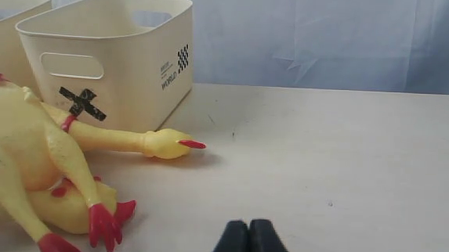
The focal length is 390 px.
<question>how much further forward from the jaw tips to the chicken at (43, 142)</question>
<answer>24.4 cm</answer>
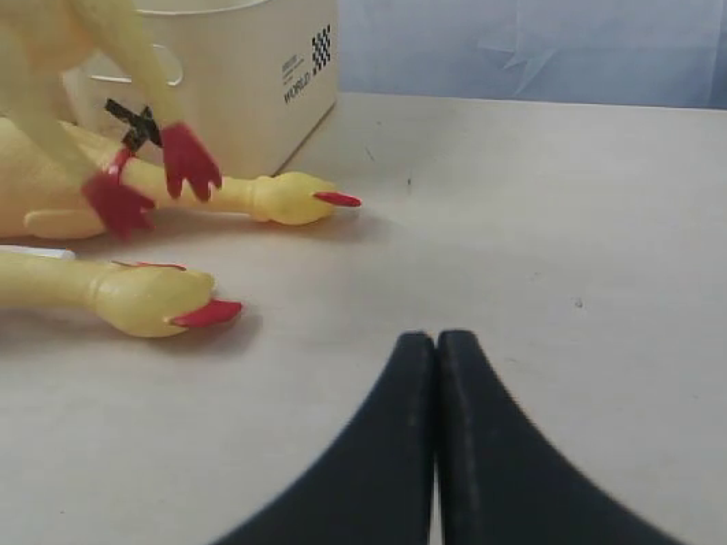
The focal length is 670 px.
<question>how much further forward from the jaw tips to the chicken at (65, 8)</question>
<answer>22.3 cm</answer>
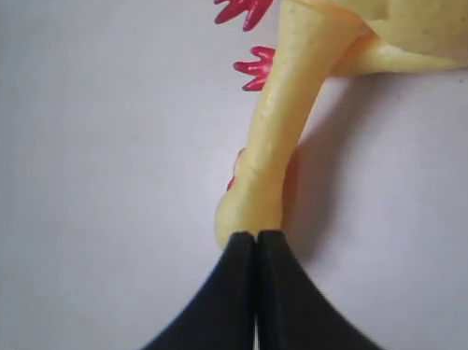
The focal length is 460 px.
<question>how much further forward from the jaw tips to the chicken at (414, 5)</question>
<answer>4.7 cm</answer>
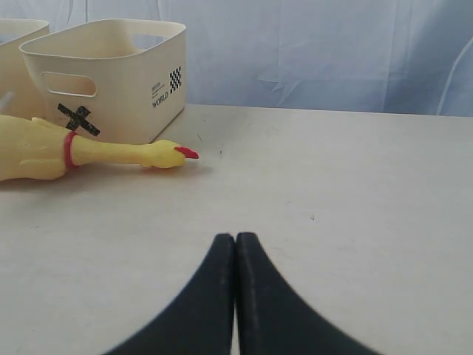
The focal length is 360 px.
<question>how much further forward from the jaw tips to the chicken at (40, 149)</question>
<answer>32.9 cm</answer>
